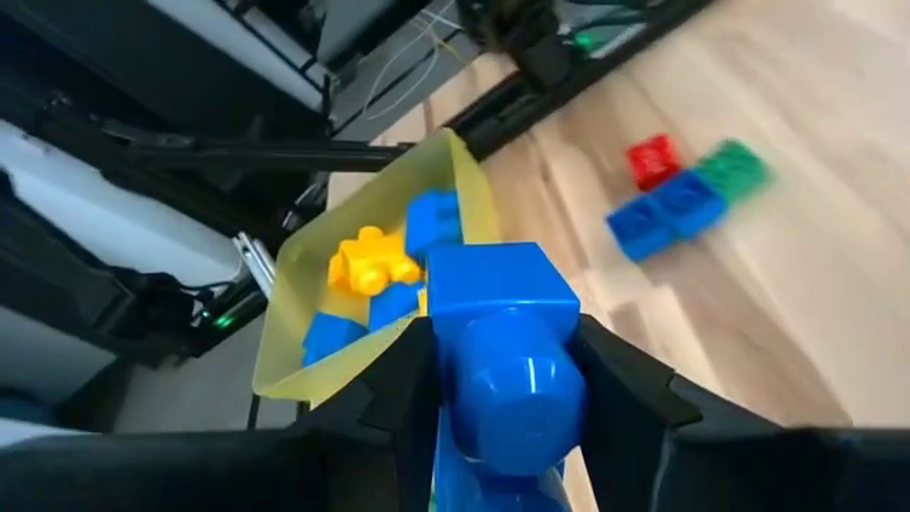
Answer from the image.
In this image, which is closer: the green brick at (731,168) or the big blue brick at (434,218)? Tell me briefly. The green brick is closest.
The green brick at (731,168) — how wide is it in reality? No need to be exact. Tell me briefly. Somewhere near 3 centimeters.
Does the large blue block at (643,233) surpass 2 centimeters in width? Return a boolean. true
